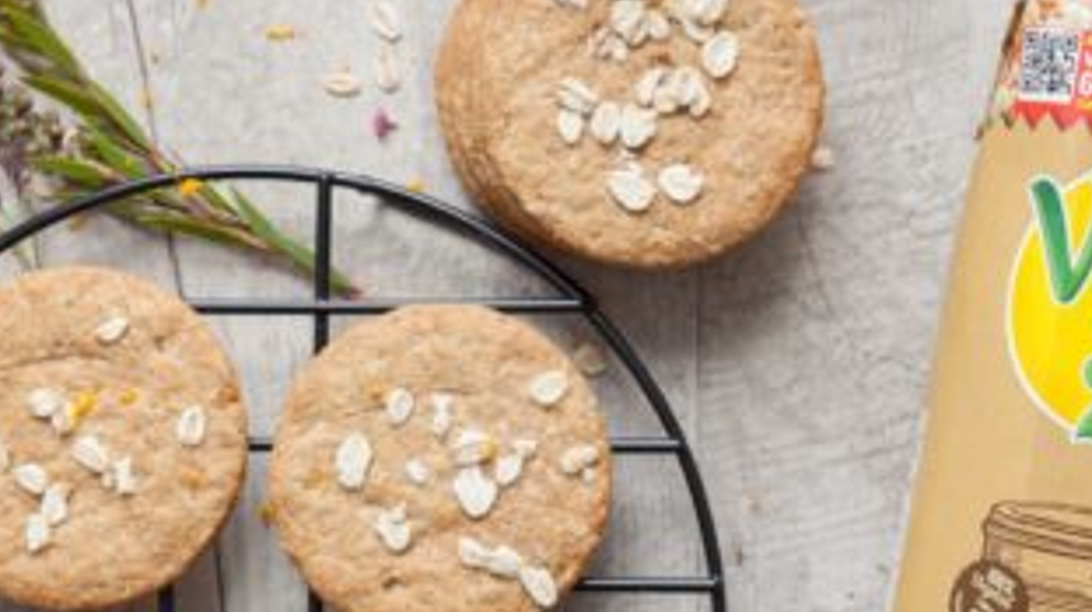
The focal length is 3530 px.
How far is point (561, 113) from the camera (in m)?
0.72
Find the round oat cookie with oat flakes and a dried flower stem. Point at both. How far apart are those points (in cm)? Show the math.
Round oat cookie with oat flakes: at (631, 92), depth ≈ 72.4 cm
Dried flower stem: at (82, 103), depth ≈ 73.8 cm
Difference across the image ≈ 11.6 cm
Depth difference = 73.8 − 72.4 = 1.4 cm
Straight-line distance = √(difference across the image² + depth difference²) = √(11.6² + 1.4²) = 11.7 cm
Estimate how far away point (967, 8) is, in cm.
74.7
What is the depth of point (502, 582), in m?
0.72
